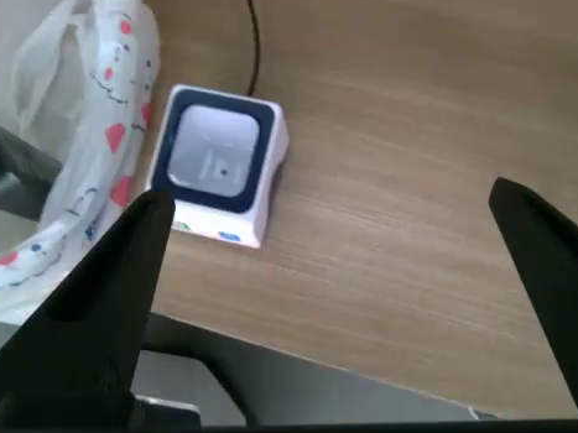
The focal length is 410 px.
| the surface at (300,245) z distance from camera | 36.1 cm |
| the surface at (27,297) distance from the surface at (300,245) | 22.8 cm |
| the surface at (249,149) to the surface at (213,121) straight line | 3.9 cm |
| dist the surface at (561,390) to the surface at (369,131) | 27.6 cm |
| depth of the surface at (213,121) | 33.8 cm |
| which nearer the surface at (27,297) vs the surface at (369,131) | The surface at (27,297) |
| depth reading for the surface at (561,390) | 32.5 cm |
